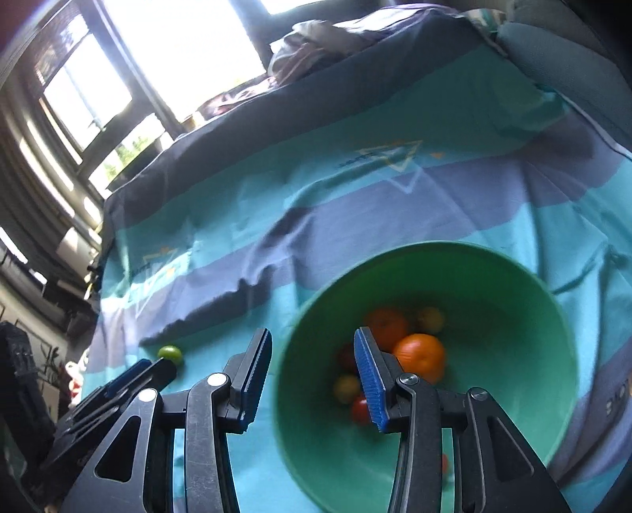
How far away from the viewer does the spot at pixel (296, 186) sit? The depth is 0.462 metres.
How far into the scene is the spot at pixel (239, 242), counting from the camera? 0.422 metres from the camera.
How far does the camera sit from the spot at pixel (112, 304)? Its depth is about 0.472 metres.
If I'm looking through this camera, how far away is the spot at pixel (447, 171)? Roughly 0.335 metres.
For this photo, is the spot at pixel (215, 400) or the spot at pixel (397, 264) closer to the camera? The nearer one is the spot at pixel (215, 400).
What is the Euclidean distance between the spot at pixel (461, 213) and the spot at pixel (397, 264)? I'd say 0.161 metres.
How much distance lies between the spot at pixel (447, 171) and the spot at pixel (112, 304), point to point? It comes to 0.801 metres.
